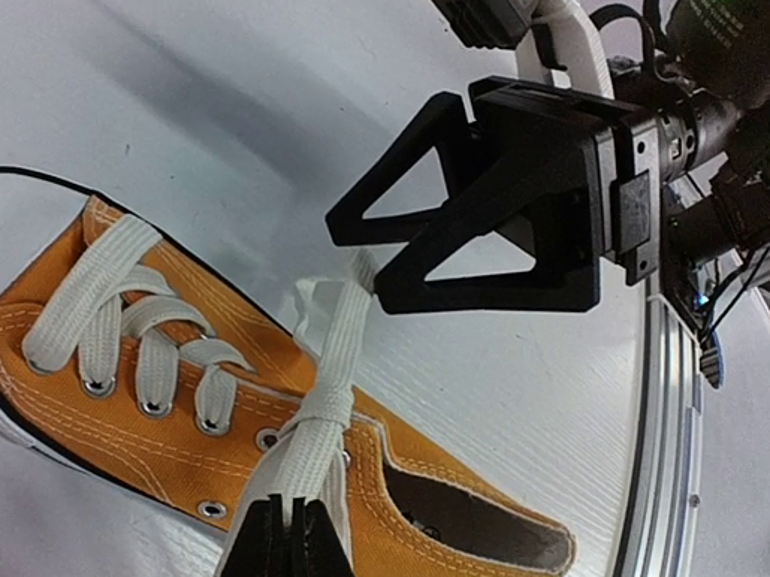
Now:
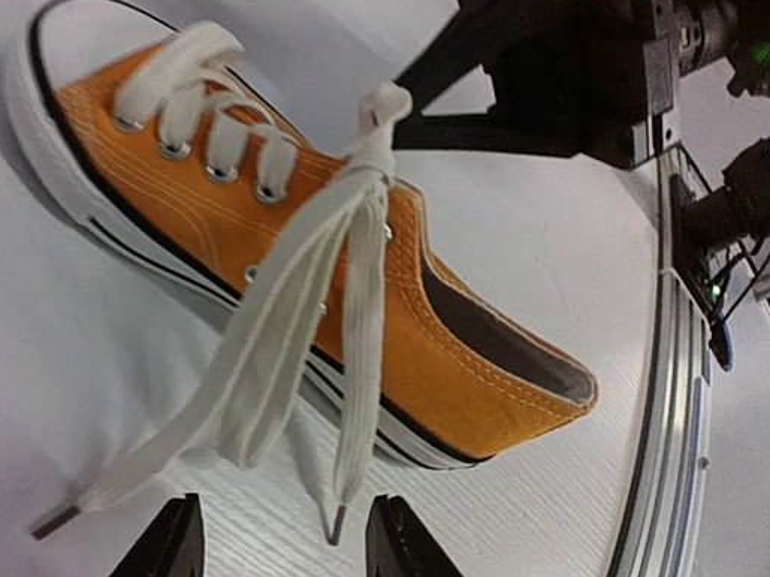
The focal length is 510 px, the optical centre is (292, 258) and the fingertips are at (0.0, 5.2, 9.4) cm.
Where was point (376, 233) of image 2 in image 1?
[332, 475]
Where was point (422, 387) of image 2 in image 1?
out of view
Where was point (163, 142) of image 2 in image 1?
[85, 380]
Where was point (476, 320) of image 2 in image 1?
[447, 501]
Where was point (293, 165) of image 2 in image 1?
[234, 400]
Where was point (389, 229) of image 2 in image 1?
[348, 458]
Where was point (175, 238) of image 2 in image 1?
[119, 476]
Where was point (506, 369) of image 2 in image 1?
[478, 554]
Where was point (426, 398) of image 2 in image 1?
out of view
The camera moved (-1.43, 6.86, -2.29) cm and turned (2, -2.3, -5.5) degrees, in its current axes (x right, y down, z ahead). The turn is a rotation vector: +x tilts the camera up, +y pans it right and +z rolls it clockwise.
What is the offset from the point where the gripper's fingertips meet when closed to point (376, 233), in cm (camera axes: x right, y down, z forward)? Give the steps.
Match in image 1: (332, 475)
Lens distortion: small
Without the rotation = (332, 475) rotated by (-2, 2.3, 5.5) degrees = (331, 501)
Shift in y = 501 - 233 = 268 px
Pixels from centre = 501 - 258 = 243 px
Depth = (focal length * move down - pixels from centre * move ahead) / shift = (510 * 6.86 - 243 * (-2.29)) / 268 = (3498.6 - (-556.47)) / 268 = 4055.07 / 268 = 15.1 cm
Right of the camera = (x - centre x) * depth / focal length = (376 - 292) * 15.1 / 510 = 2.5 cm
Down from the camera = (y - centre y) * depth / focal length = (233 - 258) * 15.1 / 510 = -0.7 cm
From the fingertips = (right, down, depth) - fingertips = (2.5, -0.7, 15.1) - (0.0, 5.2, 9.4) = (2.5, -5.9, 5.7) cm
Would the fingertips close on that exact spot? no
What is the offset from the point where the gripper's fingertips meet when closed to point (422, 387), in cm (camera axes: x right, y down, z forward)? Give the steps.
Match in image 1: out of view, so can't triangulate
Depth ~ 15.7 cm
Right of the camera ~ 4.2 cm
Down from the camera ~ 4.2 cm
From the fingertips = (right, down, depth) - fingertips = (4.2, 4.2, 15.7) - (0.0, 5.2, 9.4) = (4.2, -1.0, 6.3) cm
Would the fingertips close on that exact spot? no
